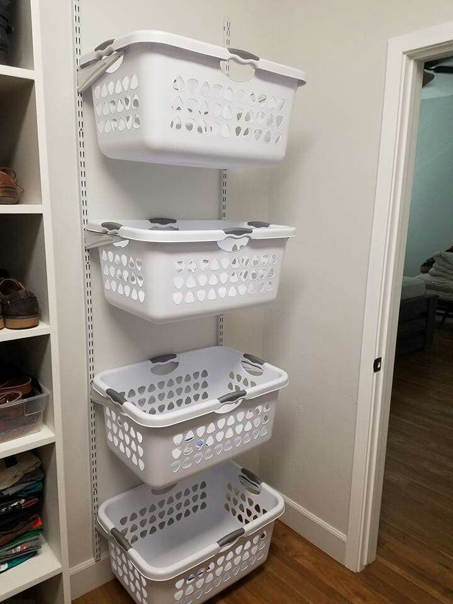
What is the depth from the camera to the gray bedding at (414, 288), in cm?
446.1
